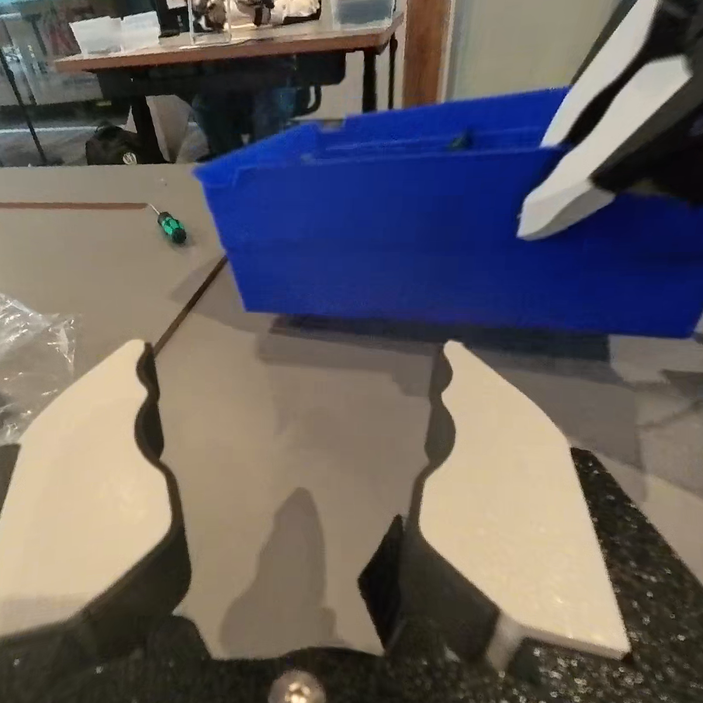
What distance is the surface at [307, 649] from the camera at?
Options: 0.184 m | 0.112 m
0.184 m

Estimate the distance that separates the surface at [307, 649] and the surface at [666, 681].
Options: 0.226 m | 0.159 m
0.159 m

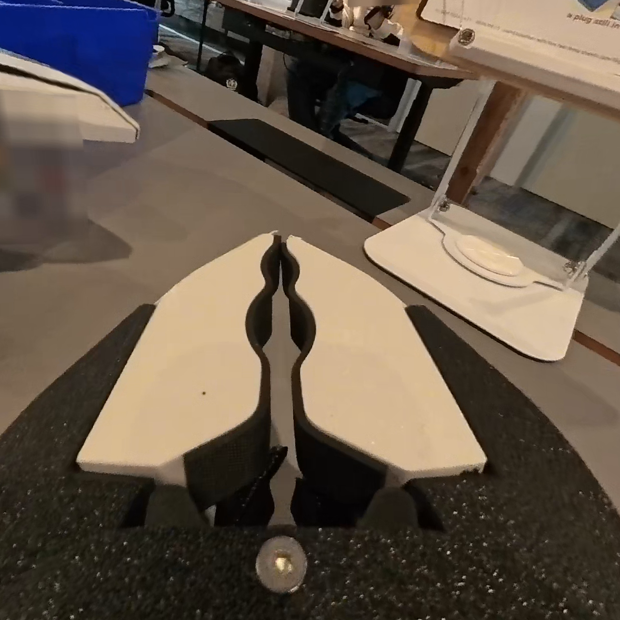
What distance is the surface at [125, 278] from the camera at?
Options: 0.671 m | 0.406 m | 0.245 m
0.245 m

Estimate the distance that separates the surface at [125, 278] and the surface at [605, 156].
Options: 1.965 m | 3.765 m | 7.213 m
3.765 m

